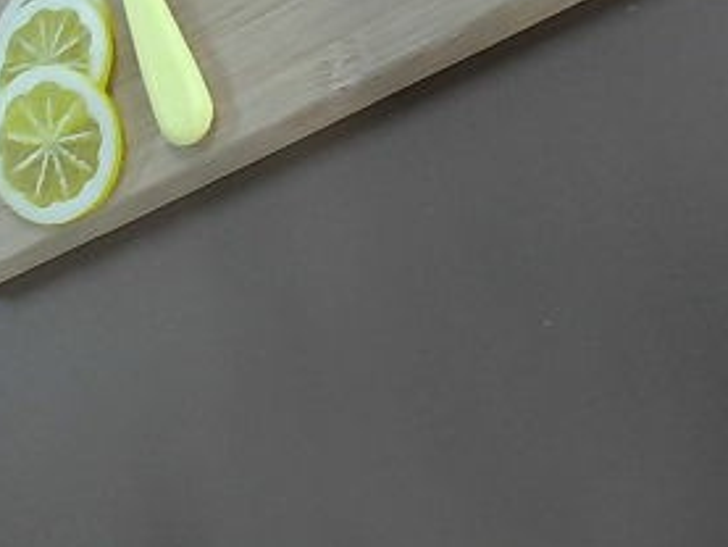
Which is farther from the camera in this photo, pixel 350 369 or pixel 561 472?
pixel 350 369

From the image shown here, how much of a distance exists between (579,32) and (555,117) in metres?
0.03

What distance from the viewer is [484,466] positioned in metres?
0.38

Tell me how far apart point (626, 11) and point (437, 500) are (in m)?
0.17

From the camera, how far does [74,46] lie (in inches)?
17.90

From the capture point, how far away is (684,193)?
362 mm

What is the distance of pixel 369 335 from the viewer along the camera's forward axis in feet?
1.33

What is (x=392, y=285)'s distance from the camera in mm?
404

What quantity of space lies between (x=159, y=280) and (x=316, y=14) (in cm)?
11.5

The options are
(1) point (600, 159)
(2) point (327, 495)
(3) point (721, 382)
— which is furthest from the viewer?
(2) point (327, 495)

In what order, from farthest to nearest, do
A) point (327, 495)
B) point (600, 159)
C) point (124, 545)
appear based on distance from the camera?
point (124, 545)
point (327, 495)
point (600, 159)

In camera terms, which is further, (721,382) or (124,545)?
(124,545)

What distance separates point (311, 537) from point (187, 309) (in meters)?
0.10

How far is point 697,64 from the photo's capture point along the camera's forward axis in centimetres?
36.6

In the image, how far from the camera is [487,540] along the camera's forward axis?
37.3cm

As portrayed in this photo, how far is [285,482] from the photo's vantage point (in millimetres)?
411

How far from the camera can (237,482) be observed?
1.378ft

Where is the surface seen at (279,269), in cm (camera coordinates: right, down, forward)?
(-2.9, -0.1, 42.7)

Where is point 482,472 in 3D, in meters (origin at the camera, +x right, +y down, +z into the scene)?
(0.037, 0.062, 0.378)

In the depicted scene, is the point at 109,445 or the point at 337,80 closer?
the point at 337,80

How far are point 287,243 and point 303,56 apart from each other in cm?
6.5

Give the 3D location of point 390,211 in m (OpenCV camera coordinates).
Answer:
(0.009, -0.021, 0.409)

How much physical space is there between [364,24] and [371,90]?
2.2cm
